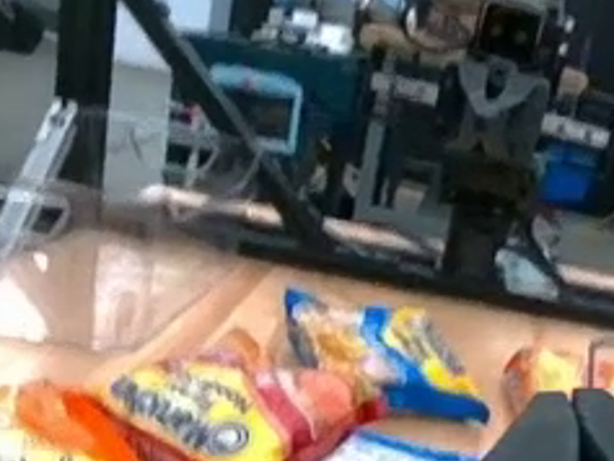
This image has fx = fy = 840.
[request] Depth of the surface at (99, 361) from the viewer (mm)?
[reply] 548 mm
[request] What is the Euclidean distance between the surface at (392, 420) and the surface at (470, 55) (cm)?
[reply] 26.1 cm
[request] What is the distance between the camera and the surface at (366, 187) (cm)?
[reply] 297.4 cm
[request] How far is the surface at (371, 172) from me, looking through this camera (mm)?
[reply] 2944 mm
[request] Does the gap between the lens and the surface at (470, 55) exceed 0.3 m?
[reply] yes
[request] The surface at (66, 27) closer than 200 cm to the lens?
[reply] yes
